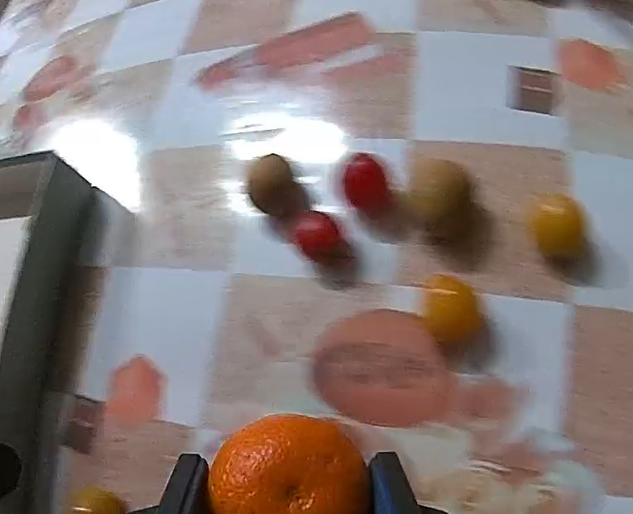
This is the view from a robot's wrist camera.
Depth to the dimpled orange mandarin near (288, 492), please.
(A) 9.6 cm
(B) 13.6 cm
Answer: (A)
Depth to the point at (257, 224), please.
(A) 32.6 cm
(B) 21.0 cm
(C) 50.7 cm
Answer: (B)
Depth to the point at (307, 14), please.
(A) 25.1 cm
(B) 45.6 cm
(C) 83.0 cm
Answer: (A)
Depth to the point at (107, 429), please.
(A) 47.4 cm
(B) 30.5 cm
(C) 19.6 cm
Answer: (C)
